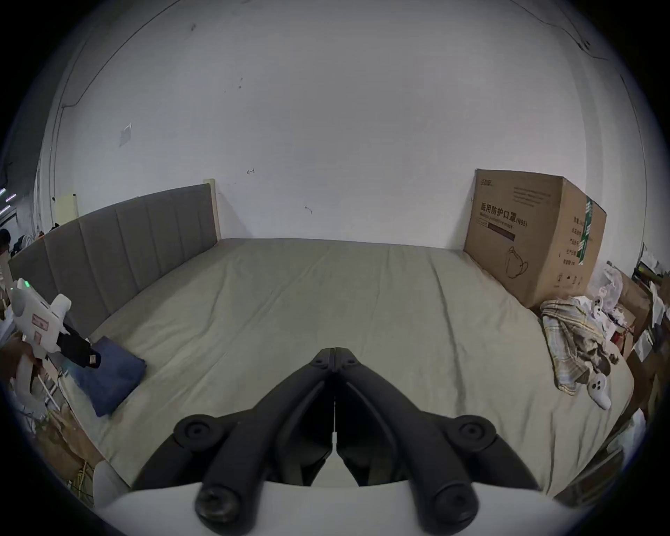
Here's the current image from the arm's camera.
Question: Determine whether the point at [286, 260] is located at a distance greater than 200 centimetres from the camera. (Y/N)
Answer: N.

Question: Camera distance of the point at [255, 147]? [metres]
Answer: ~0.890 metres.

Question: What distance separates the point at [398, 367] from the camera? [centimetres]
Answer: ~34.7 centimetres.

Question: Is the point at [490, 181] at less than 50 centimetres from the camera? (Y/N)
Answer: N.

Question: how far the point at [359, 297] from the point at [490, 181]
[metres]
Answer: ~0.898 metres.

